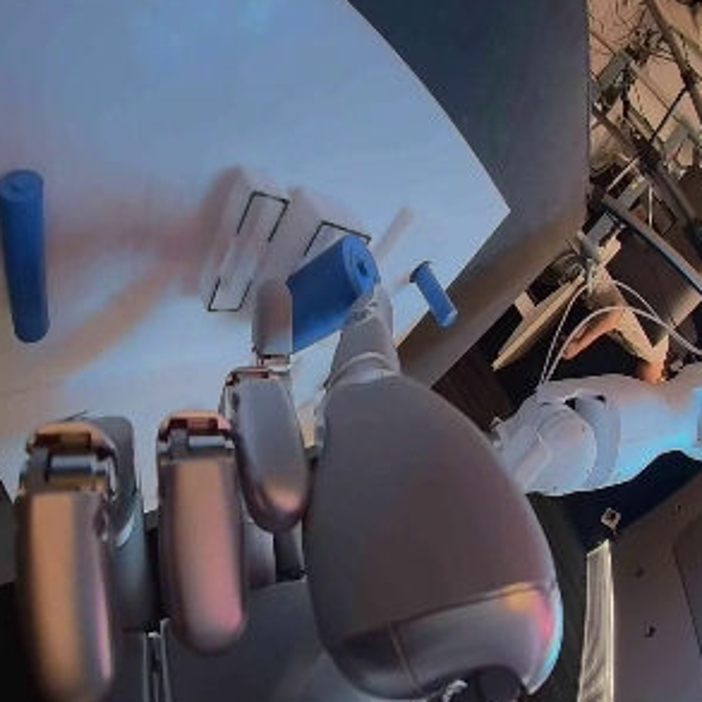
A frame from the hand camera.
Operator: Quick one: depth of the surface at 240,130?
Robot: Approximately 10.5 cm
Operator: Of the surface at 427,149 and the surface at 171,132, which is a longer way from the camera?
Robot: The surface at 427,149
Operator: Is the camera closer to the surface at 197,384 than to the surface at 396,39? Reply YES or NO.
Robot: NO
